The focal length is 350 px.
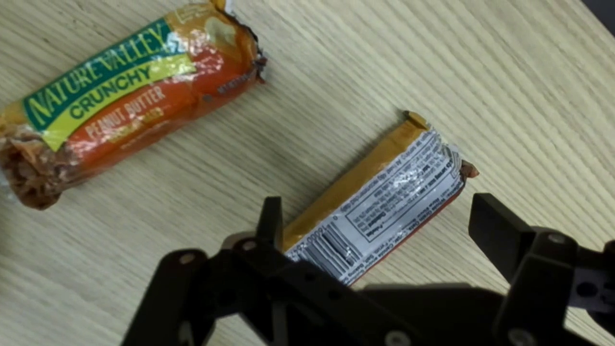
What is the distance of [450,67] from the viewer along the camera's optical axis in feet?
0.593

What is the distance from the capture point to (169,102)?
0.143 metres

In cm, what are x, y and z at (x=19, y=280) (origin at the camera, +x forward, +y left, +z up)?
(17.9, 14.9, -5.7)

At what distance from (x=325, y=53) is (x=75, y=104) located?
0.111m

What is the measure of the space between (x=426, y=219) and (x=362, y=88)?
7.3 cm

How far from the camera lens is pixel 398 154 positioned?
165mm

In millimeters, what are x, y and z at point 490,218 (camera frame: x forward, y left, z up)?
(143, -73, -20)

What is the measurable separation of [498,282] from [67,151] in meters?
0.236

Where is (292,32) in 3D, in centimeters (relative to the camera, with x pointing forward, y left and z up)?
(16.8, 0.9, 6.6)

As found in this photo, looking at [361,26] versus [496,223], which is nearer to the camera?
[496,223]

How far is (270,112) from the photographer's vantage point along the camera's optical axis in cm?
17.5

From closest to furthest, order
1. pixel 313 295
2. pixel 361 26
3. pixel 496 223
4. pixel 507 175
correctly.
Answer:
pixel 313 295
pixel 496 223
pixel 361 26
pixel 507 175

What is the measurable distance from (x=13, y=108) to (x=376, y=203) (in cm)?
15.7

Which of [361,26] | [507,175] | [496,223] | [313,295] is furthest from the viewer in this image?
[507,175]

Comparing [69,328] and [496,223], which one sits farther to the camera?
[69,328]

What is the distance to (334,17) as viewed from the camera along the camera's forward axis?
0.555ft

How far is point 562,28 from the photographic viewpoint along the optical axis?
7.22 inches

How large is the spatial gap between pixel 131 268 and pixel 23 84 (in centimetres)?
10.1

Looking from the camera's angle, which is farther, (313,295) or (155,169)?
(155,169)

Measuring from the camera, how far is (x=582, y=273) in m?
0.105

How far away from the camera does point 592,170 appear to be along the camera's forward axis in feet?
0.666

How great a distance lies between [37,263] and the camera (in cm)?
17.8

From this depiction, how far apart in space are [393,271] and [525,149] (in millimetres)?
101
